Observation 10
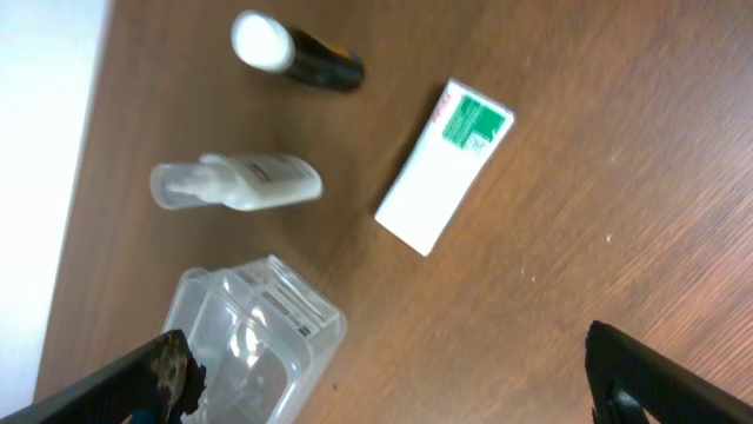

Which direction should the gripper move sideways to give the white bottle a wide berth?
right
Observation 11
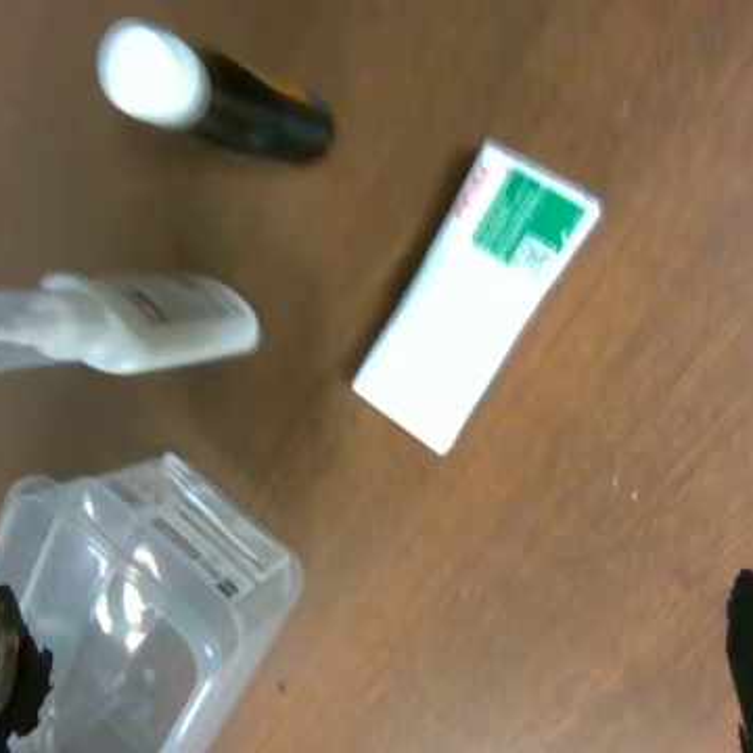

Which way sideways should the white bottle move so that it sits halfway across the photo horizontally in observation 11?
right
